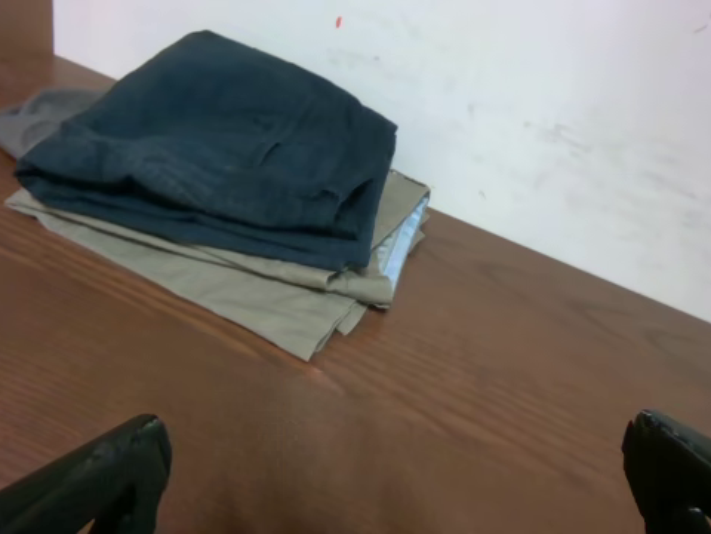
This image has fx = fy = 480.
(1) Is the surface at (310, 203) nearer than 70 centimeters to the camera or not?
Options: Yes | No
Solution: Yes
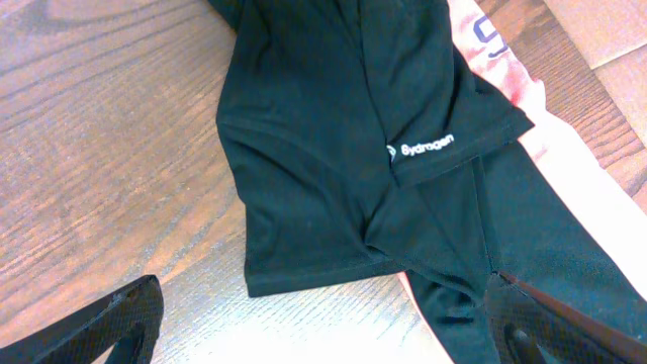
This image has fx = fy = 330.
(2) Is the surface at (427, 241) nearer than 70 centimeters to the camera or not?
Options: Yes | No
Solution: Yes
